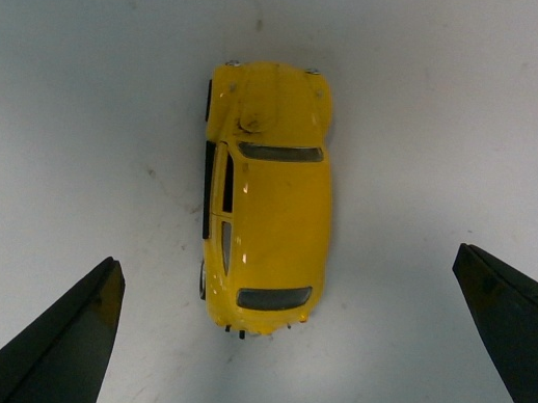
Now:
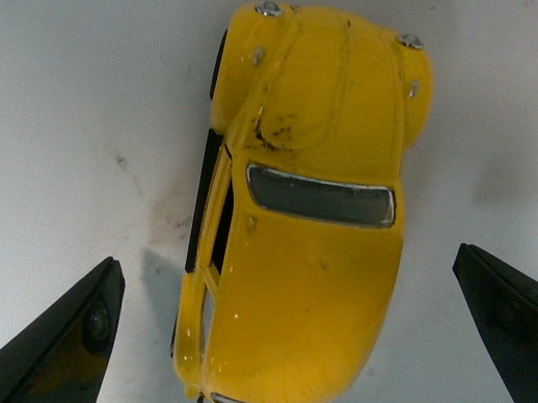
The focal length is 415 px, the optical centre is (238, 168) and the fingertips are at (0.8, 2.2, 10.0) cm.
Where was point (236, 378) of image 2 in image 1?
[252, 267]
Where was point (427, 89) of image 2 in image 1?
[327, 95]
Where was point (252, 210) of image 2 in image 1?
[245, 160]
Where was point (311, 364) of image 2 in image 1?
[293, 250]
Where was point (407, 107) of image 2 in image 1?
[318, 104]
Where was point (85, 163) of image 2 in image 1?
[127, 177]
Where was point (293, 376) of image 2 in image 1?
[284, 259]
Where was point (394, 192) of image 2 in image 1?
[320, 148]
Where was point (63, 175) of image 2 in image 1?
[113, 183]
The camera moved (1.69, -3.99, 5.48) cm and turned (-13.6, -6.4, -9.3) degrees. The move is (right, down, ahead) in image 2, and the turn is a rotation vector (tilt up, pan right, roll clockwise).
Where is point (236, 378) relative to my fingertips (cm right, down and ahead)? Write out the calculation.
In image 1: (252, 267)
Lens distortion: small
Corrected for the turn = (252, 267) rotated by (13.6, 6.4, 9.3) degrees = (290, 172)
Shift in y = 172 − 378 = -206 px
Pixels from centre = 172 − 168 = 4 px
Depth = (focal length × move down − pixels from centre × move ahead) ÷ shift = (415 × (-3.99) − 4 × 5.48) ÷ (-206) = (-1655.85 − 21.92) ÷ (-206) = -1677.77 ÷ (-206) = 8.1 cm
Right of the camera = (x − centre x) × depth ÷ focal length = (236 − 238) × 8.1 ÷ 415 = 0.0 cm
Down from the camera = (y − centre y) × depth ÷ focal length = (378 − 168) × 8.1 ÷ 415 = 4.1 cm
From the fingertips = (right, down, depth) − fingertips = (0.0, 4.1, 8.1) − (0.8, 2.2, 10.0) = (-0.8, 1.9, -1.9) cm
Between the fingers? maybe
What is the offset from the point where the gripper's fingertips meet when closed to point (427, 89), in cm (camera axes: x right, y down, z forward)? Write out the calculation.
In image 1: (327, 95)
Lens distortion: small
Corrected for the turn = (327, 95) rotated by (13.6, 6.4, 9.3) degrees = (406, 4)
Shift in y = 4 − 89 = -85 px
Pixels from centre = 4 − 168 = -164 px
Depth = (focal length × move down − pixels from centre × move ahead) ÷ shift = (415 × (-3.99) − (-164) × 5.48) ÷ (-85) = (-1655.85 − (-898.72)) ÷ (-85) = -757.13 ÷ (-85) = 8.9 cm
Right of the camera = (x − centre x) × depth ÷ focal length = (427 − 238) × 8.9 ÷ 415 = 4.1 cm
Down from the camera = (y − centre y) × depth ÷ focal length = (89 − 168) × 8.9 ÷ 415 = -1.7 cm
From the fingertips = (right, down, depth) − fingertips = (4.1, -1.7, 8.9) − (0.8, 2.2, 10.0) = (3.3, -3.9, -1.1) cm
Between the fingers? no
